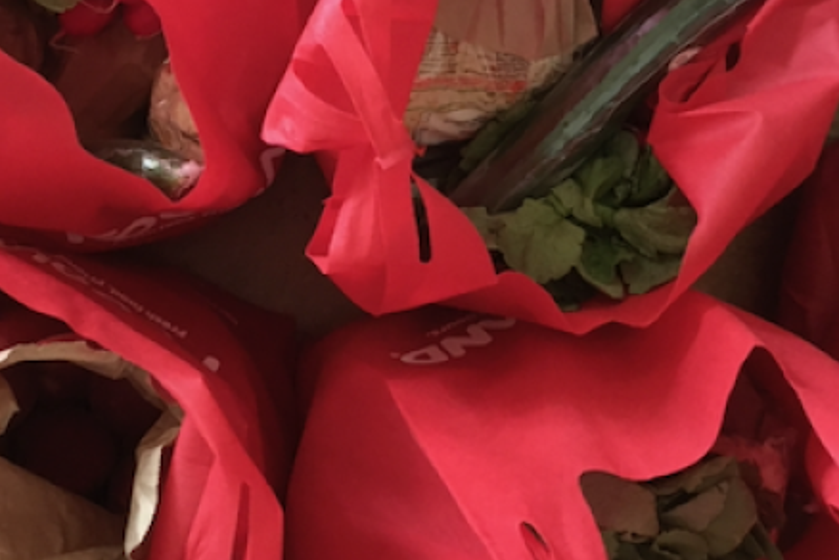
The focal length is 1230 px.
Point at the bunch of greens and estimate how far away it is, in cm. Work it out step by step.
Pixel: (596, 227)
Edge pixels: (497, 254), (688, 204)
Size in the image = √((688 − 497)² + (254 − 204)²) = 197 px
Real size ≈ 12.6 cm
Depth = focal length × real size ÷ size in the image = 1230 × 12.6 ÷ 197 = 78.7 cm
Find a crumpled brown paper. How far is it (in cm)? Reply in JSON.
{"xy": [37, 507], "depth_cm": 76.1}
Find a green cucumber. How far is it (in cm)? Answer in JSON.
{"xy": [648, 46], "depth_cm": 74.2}
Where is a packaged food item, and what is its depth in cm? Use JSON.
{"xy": [498, 27], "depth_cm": 78.2}
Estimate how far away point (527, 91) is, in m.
0.816
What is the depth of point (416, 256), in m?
0.705
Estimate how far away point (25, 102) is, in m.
0.685
